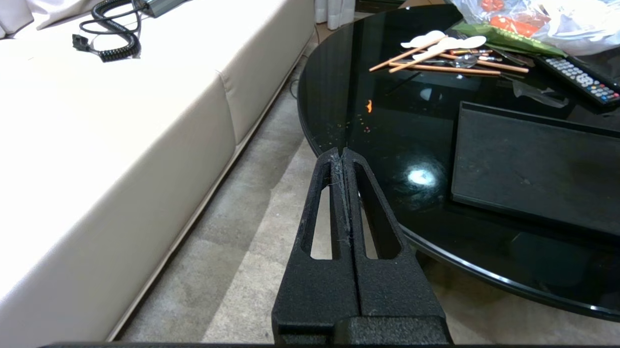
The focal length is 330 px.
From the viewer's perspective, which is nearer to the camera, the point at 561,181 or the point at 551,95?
the point at 561,181

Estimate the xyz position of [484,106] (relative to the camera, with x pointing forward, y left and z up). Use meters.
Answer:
(0.609, -0.328, 0.127)

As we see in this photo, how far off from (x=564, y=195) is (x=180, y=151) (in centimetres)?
72.4

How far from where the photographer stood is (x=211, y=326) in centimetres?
79.1

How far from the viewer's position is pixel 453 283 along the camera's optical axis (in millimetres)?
846

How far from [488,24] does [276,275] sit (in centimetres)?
85.3

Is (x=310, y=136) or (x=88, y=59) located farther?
(x=88, y=59)

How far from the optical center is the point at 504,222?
1.446 feet

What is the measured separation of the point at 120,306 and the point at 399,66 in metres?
0.775

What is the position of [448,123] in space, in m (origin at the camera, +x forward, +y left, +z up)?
(0.604, -0.257, 0.094)

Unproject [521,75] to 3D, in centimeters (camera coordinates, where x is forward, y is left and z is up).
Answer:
(71.8, -47.1, 21.9)

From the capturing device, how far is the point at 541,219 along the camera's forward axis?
433 mm

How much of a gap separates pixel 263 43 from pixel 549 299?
39.20 inches

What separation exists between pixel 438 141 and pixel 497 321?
0.517m

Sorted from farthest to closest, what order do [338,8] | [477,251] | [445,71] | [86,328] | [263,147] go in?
1. [338,8]
2. [263,147]
3. [445,71]
4. [86,328]
5. [477,251]

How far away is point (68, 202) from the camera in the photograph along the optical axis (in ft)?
1.730

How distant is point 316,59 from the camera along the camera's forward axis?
0.793 meters

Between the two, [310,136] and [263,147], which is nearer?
[310,136]

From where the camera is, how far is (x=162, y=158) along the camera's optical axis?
2.236 ft

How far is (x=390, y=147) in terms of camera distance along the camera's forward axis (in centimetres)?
56.1

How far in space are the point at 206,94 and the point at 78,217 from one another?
40.9cm

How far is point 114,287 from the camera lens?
2.018 feet

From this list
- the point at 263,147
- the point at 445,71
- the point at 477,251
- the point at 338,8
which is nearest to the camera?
the point at 477,251
